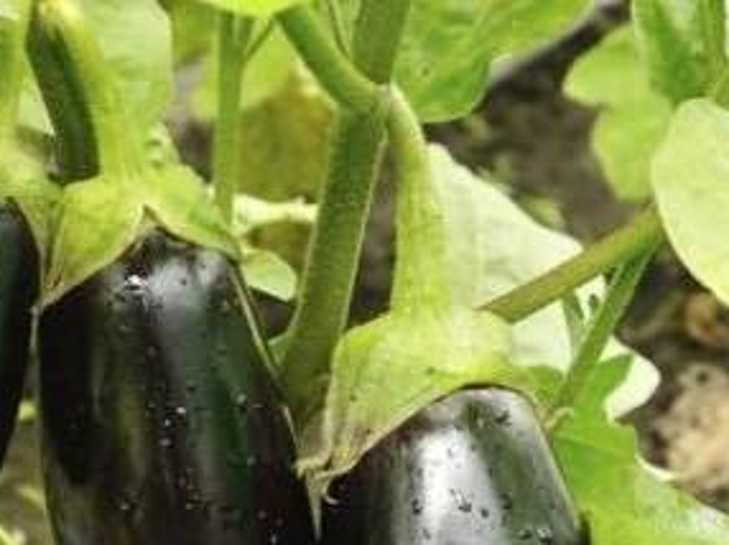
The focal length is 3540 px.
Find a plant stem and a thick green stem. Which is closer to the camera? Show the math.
Plant stem: pixel (228, 110), depth ≈ 118.0 cm
Thick green stem: pixel (416, 217), depth ≈ 103.1 cm
Depths: 103.1 < 118.0
Closer: thick green stem
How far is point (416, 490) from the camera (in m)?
0.98
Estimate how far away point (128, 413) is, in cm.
99.1
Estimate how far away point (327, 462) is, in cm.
101.1
